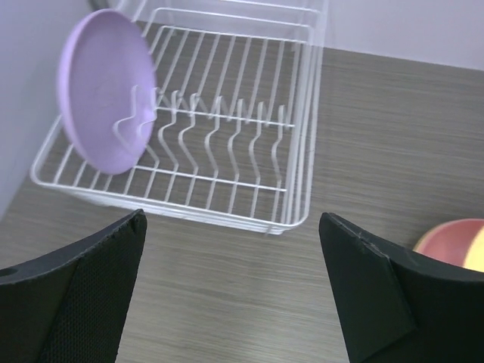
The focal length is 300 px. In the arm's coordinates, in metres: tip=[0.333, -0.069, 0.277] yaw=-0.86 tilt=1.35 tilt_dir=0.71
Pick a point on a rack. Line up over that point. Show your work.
Rack: at (219, 140)
Spot straight below the gripper: (238, 289)
Gap right in the image ≈ -0.029 m
Gap up in the image ≈ 0.223 m
Image right, in the arm's axes = (cos(yaw), sin(yaw)) = (cos(-0.86), sin(-0.86)) = (0.652, -0.758)
Image up, in the arm's axes = (-sin(yaw), cos(yaw)) = (0.758, 0.652)
Move = gap right · image right + gap up · image up = -0.029 · (0.652, -0.758) + 0.223 · (0.758, 0.652) = (0.150, 0.167) m
Target = tip + move = (0.333, -0.069) + (0.150, 0.167) = (0.483, 0.098) m
Length of the move = √(0.150² + 0.167²) = 0.224 m
Lined up before moving (within 0.02 m)? 0.224 ≥ 0.02, so no
